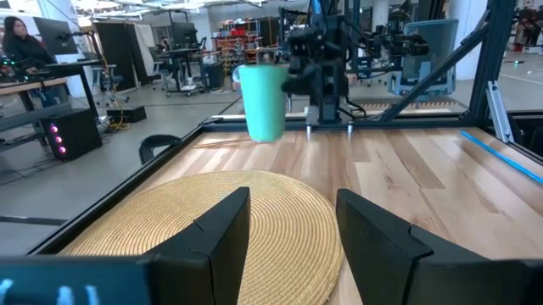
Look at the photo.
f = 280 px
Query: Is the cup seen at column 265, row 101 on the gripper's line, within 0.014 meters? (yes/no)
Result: no
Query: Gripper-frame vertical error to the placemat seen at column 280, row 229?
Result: 6.4 inches down
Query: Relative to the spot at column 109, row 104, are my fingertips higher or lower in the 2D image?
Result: lower
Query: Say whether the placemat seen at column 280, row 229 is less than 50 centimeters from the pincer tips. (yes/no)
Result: yes
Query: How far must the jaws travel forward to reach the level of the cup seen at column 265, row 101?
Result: ~13.6 inches
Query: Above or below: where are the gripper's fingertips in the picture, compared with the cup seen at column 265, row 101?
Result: below
